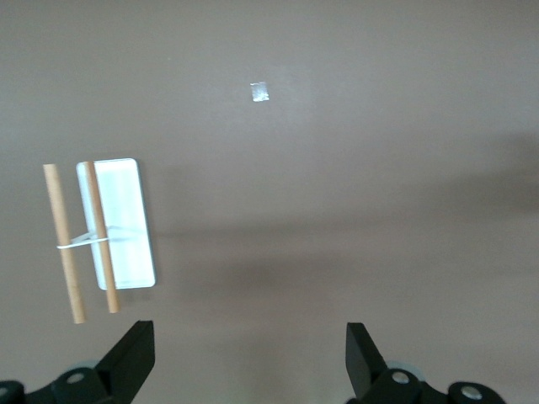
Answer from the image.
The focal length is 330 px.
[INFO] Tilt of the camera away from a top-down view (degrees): 9
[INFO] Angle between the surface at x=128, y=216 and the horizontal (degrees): 1
